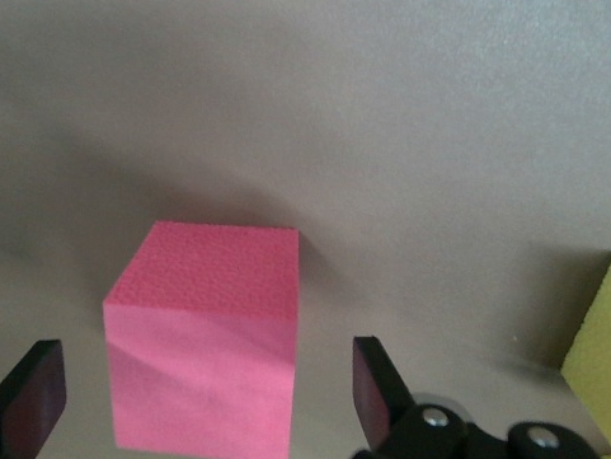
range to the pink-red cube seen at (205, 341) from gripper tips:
2 cm.
